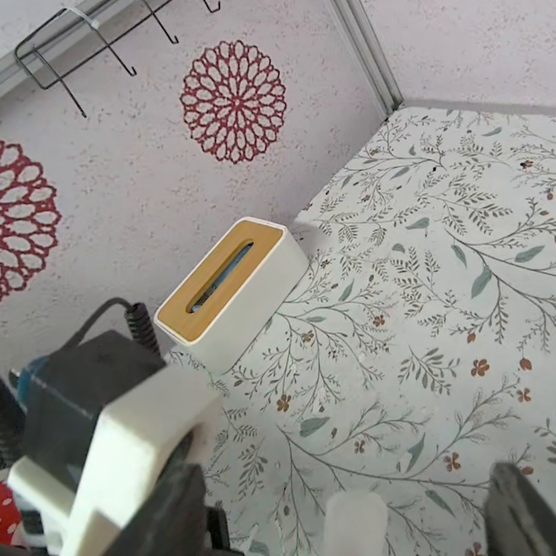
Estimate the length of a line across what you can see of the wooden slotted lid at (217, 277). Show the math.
Real span: about 16.6 cm
Opposite edges: (173, 331), (262, 224)
Span in the image = sqrt((262 - 173)^2 + (331 - 224)^2) = 139 px
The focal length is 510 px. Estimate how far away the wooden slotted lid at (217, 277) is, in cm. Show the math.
Depth = focal length * real span / span in the image = 510 * 16.6 / 139 = 60.9 cm
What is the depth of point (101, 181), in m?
0.673
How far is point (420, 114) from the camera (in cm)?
80.8
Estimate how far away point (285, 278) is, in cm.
63.8
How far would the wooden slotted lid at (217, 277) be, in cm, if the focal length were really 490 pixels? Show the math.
Depth = focal length * real span / span in the image = 490 * 16.6 / 139 = 58.5 cm
